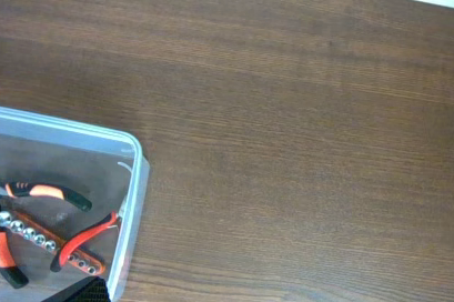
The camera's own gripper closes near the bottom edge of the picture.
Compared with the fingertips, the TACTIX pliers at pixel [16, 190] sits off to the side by 11 inches left.
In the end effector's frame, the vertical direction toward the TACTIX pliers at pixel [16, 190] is down.
